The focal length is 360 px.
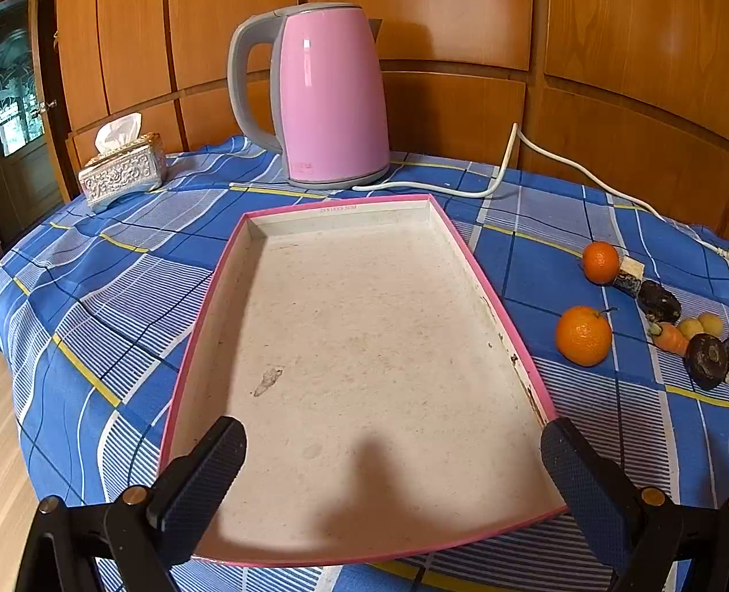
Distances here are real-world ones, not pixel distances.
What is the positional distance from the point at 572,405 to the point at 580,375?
0.091ft

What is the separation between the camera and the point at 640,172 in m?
0.399

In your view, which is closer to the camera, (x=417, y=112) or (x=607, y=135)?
(x=607, y=135)

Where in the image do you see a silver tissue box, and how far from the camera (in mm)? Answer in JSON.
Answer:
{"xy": [122, 172], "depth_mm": 519}

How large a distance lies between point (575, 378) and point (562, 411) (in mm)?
31

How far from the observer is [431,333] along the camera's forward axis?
0.747ft

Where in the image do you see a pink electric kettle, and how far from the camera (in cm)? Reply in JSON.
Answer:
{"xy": [332, 97], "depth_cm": 36.1}

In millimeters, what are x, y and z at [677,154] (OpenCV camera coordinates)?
(470, -229, 349)

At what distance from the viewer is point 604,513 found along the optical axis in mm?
55

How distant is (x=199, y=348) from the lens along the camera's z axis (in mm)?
204

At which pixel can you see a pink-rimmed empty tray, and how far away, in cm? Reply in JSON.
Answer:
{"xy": [477, 282], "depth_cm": 22.9}

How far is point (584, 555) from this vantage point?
0.108 m

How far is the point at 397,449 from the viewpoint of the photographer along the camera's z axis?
0.166m

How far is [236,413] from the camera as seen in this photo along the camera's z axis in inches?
7.39

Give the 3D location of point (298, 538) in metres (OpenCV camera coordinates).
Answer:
(-0.032, 0.109, 0.132)

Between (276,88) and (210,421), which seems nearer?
(210,421)

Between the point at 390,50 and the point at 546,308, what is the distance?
0.464 meters

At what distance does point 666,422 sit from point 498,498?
0.136m

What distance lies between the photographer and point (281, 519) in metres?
0.139

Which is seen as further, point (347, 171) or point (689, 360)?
point (347, 171)
